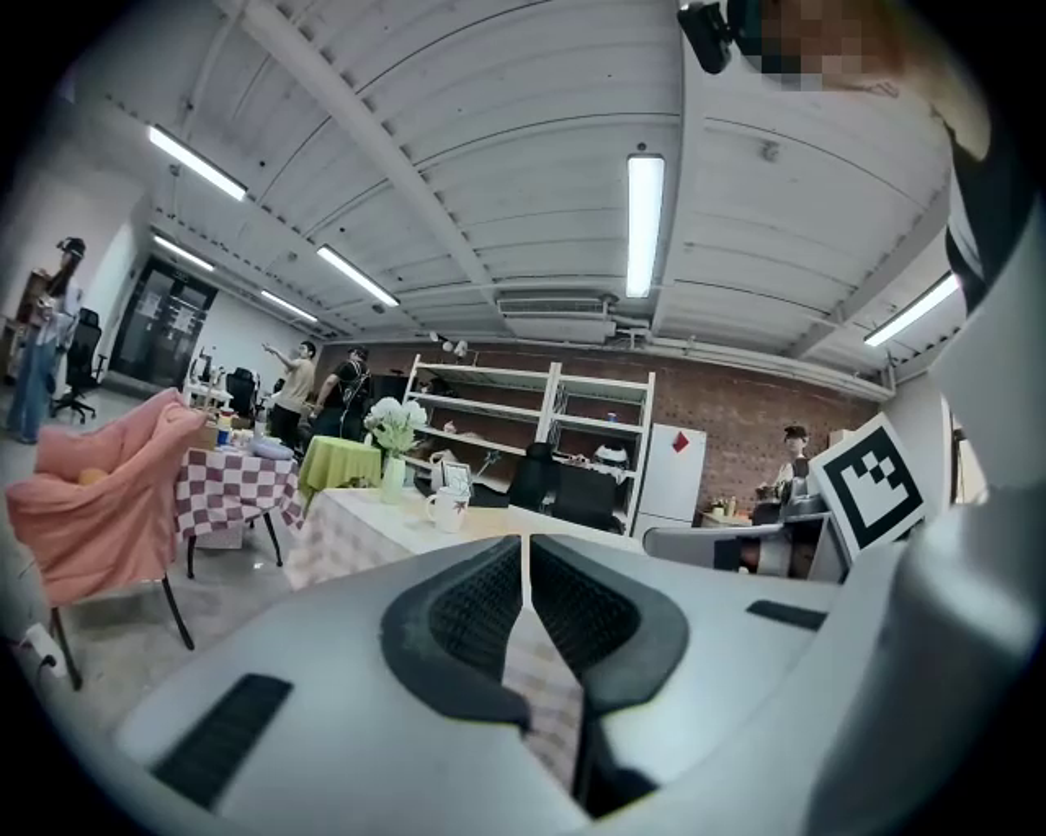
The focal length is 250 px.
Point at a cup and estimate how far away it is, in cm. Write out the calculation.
Pixel: (448, 506)
Edge pixels: (426, 502), (465, 515)
Size in pixels = √((465 − 426)² + (515 − 502)²) = 41 px
Physical size ≈ 9.3 cm
Distance = focal length × physical size ÷ size in pixels = 250 × 9.3 ÷ 41 = 56.7 cm
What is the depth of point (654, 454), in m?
2.076
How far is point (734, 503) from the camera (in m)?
2.105
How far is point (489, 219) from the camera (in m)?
1.839
